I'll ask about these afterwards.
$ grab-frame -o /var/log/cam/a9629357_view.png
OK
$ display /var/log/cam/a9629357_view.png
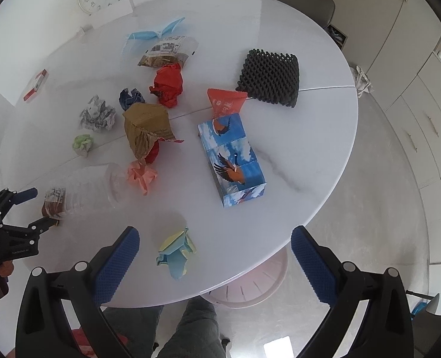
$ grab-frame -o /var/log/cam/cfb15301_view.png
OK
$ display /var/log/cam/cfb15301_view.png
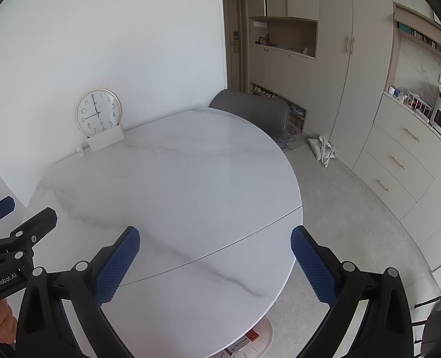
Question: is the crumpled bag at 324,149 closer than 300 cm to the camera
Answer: yes

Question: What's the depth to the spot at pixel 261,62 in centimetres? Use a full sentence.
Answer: The spot at pixel 261,62 lies at roughly 214.6 cm from the camera.

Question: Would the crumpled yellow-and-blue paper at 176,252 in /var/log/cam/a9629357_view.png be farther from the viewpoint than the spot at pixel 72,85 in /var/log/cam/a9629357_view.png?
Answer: no

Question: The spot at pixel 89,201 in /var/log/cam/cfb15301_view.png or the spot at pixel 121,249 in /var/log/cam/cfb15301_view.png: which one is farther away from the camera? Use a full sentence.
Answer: Of the spot at pixel 89,201 in /var/log/cam/cfb15301_view.png and the spot at pixel 121,249 in /var/log/cam/cfb15301_view.png, the more distant from the viewpoint is the spot at pixel 89,201 in /var/log/cam/cfb15301_view.png.

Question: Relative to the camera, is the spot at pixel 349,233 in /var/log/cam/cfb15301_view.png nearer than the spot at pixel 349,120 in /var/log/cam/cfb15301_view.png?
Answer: yes

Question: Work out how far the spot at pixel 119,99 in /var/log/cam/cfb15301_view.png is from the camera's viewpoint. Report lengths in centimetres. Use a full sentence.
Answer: From where the picture was taken, the spot at pixel 119,99 in /var/log/cam/cfb15301_view.png is about 75.4 cm away.

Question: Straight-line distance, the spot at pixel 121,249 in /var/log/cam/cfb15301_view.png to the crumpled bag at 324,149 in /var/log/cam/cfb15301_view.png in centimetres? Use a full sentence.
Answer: The straight-line distance between the spot at pixel 121,249 in /var/log/cam/cfb15301_view.png and the crumpled bag at 324,149 in /var/log/cam/cfb15301_view.png is 204.5 cm.

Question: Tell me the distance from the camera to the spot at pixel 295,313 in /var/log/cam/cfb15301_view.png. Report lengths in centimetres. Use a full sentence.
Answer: The spot at pixel 295,313 in /var/log/cam/cfb15301_view.png is at a depth of 82.8 cm.

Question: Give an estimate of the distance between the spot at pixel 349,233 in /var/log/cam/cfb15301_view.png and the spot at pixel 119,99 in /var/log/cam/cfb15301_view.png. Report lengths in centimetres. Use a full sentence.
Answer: The segment joining the spot at pixel 349,233 in /var/log/cam/cfb15301_view.png and the spot at pixel 119,99 in /var/log/cam/cfb15301_view.png has a length of 180.6 cm.

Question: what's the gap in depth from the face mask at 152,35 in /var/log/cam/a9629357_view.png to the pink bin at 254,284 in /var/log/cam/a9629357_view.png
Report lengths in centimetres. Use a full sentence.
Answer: Compared with the face mask at 152,35 in /var/log/cam/a9629357_view.png, the pink bin at 254,284 in /var/log/cam/a9629357_view.png is farther from the lens by 12.6 cm.

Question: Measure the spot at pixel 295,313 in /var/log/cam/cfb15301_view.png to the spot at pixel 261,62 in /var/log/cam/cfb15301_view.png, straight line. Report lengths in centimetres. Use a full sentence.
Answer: Measured in 3D, the distance from the spot at pixel 295,313 in /var/log/cam/cfb15301_view.png to the spot at pixel 261,62 in /var/log/cam/cfb15301_view.png is 279.7 cm.

